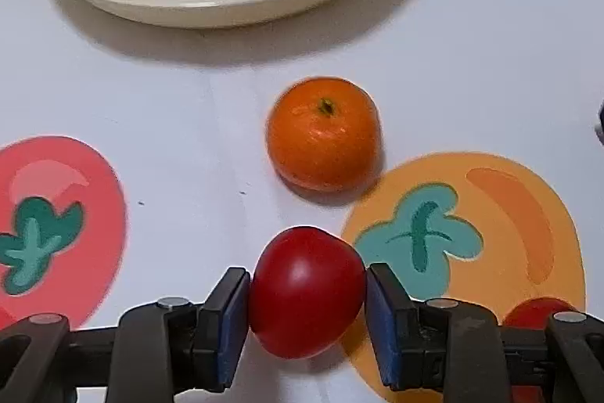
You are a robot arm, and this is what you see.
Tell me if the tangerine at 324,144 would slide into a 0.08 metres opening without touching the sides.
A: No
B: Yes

B

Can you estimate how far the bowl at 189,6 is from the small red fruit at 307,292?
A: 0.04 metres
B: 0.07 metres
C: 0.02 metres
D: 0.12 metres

D

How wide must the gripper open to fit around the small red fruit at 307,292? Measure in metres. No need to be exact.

0.03 metres

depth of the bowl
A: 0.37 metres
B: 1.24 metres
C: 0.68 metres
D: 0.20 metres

D

